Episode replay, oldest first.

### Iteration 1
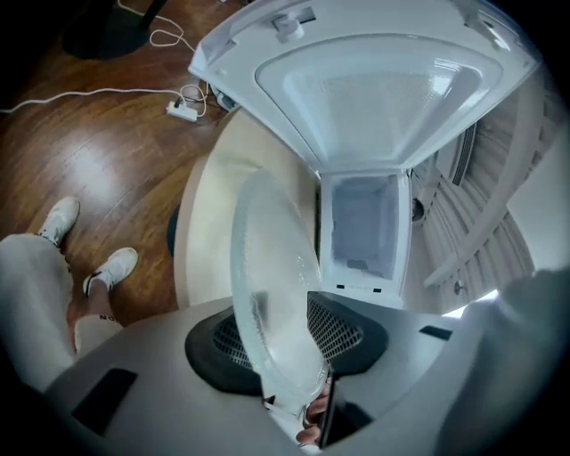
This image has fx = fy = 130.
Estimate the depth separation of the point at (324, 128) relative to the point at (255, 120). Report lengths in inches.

1.1 in

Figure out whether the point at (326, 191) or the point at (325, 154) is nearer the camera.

the point at (325, 154)


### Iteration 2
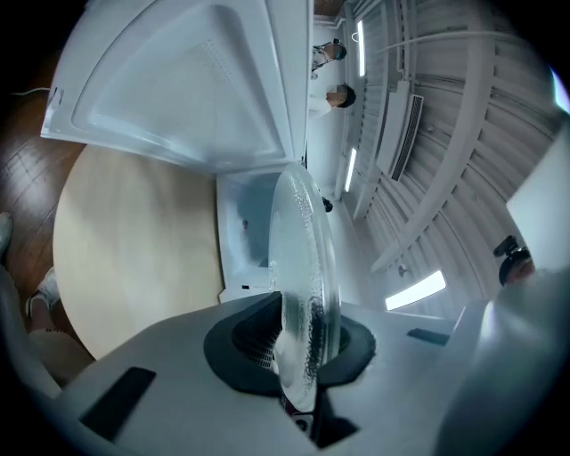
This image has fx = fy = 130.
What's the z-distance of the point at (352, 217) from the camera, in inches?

151.1 in

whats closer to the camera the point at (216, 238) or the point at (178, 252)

the point at (178, 252)

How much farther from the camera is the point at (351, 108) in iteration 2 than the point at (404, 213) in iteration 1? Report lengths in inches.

92.2 in


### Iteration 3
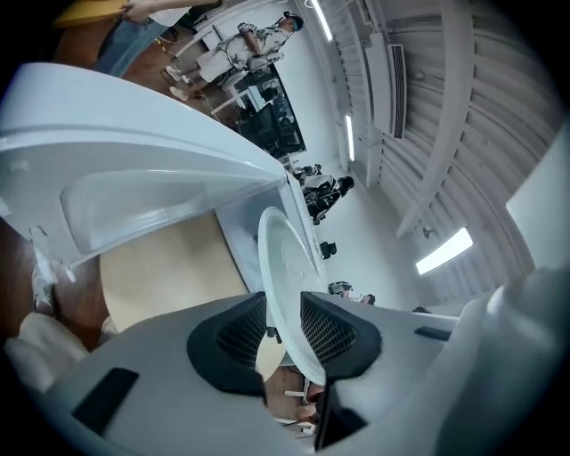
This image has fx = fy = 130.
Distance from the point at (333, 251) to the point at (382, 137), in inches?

109.0 in

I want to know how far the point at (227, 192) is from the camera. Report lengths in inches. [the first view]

4.3 in

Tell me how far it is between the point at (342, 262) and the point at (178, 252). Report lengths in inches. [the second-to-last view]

132.1 in

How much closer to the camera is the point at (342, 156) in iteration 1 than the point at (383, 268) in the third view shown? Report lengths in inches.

85.5 in

